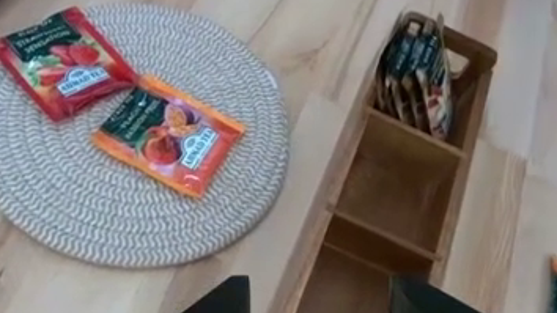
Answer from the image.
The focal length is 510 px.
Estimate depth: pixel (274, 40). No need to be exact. 41 cm.
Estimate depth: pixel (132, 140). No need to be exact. 32 cm.
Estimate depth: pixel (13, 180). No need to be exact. 30 cm.
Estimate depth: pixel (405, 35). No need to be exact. 34 cm.
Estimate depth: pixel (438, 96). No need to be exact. 34 cm.
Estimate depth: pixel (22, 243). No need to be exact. 28 cm.
